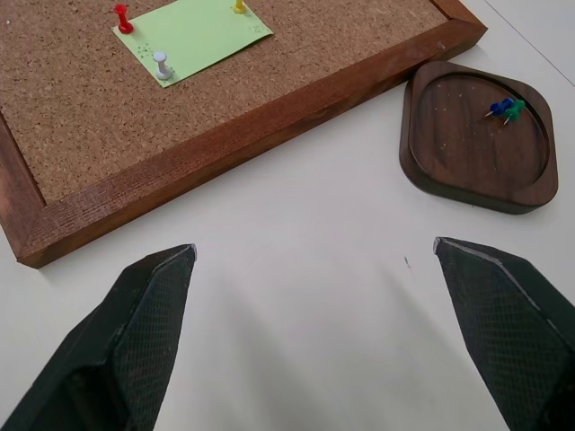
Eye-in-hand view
the smooth dark wooden tray located at (476, 136), width
Answer in a sentence.
Answer: The real-world width of the smooth dark wooden tray located at (476, 136) is close to 9.1cm.
